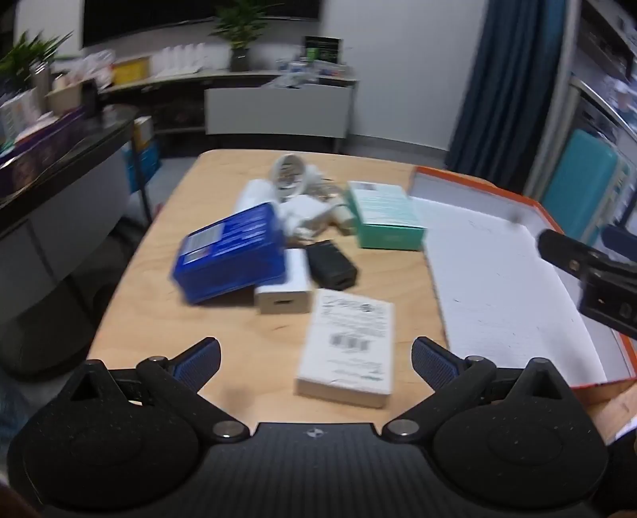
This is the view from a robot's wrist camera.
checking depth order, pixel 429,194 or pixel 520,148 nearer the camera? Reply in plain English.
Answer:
Weighing pixel 429,194 against pixel 520,148 for camera distance, the nearer is pixel 429,194.
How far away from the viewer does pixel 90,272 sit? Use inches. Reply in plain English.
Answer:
The photo places pixel 90,272 at a depth of 27.9 inches.
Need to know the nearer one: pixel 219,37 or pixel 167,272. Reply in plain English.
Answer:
Between pixel 219,37 and pixel 167,272, the one closer to the camera is pixel 167,272.
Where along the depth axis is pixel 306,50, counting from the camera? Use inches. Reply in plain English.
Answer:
Looking through the camera, pixel 306,50 is about 46.1 inches away.
